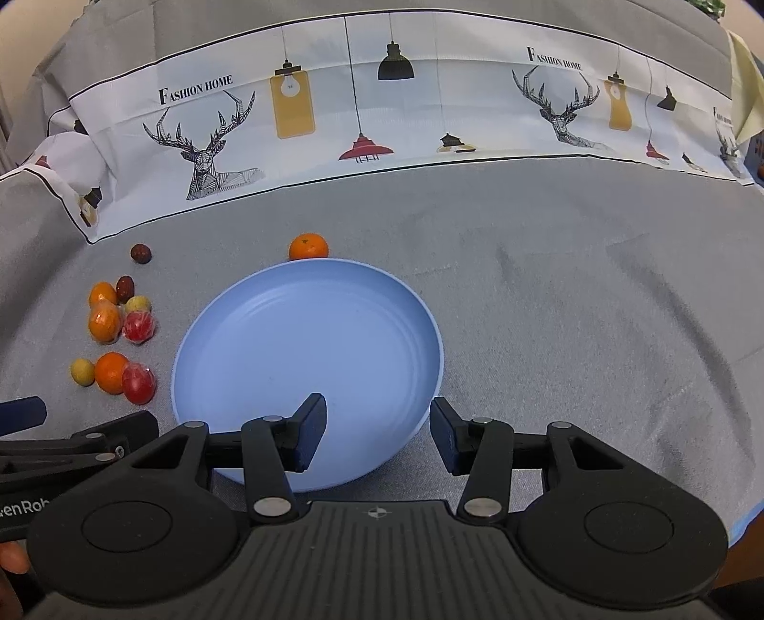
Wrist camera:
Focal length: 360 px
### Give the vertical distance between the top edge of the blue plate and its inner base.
21 millimetres

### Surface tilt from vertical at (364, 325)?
86 degrees

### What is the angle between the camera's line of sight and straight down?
41 degrees

